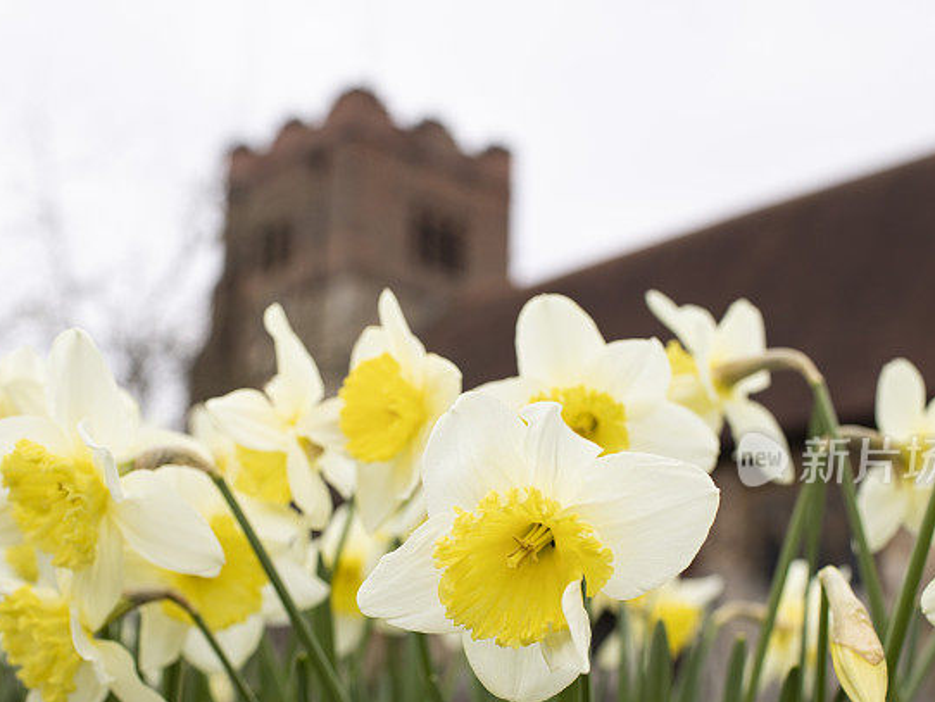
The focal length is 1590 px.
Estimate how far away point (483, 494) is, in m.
0.423
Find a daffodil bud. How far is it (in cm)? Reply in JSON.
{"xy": [854, 647], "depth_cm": 43.2}
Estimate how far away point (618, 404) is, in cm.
50.2
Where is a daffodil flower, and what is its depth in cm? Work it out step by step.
Position in the image: (533, 542)
Edge pixels: (368, 614), (699, 470)
Size in the image = sqrt((699 - 368)**2 + (614 - 470)**2) = 361 px
True size ~ 9.4 cm
Depth = focal length * true size / size in the image = 1590 * 9.4 / 361 = 41.4 cm
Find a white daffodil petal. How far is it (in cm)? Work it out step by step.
Position in the image: (647, 518)
Edge pixels: (632, 597), (656, 457)
Size in the image = sqrt((656 - 632)**2 + (597 - 457)**2) = 142 px
True size ~ 3.7 cm
Depth = focal length * true size / size in the image = 1590 * 3.7 / 142 = 41.4 cm
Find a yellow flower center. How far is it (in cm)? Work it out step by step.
Position in the image: (516, 566)
Edge pixels: (440, 597), (596, 535)
Size in the image = sqrt((596 - 440)**2 + (597 - 535)**2) = 168 px
True size ~ 4.3 cm
Depth = focal length * true size / size in the image = 1590 * 4.3 / 168 = 40.7 cm
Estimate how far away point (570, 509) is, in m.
0.413
